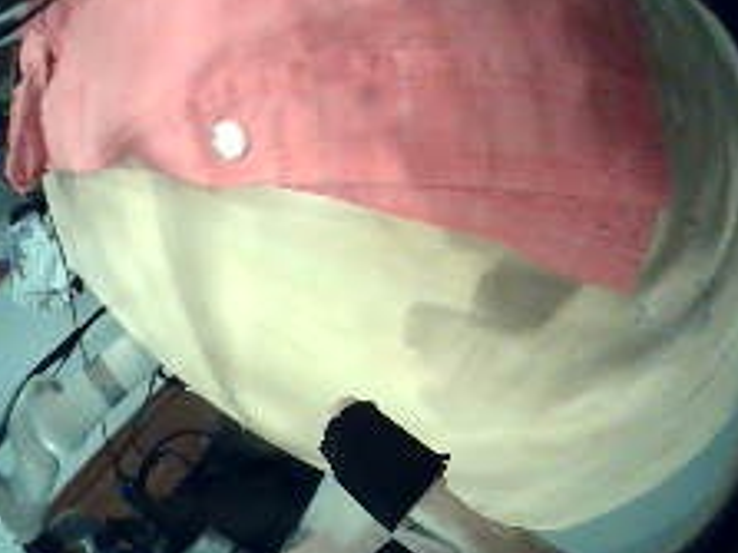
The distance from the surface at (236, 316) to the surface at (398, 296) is 10.9 centimeters.
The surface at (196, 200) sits 10.8 centimeters from the camera.
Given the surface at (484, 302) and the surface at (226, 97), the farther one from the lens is the surface at (484, 302).
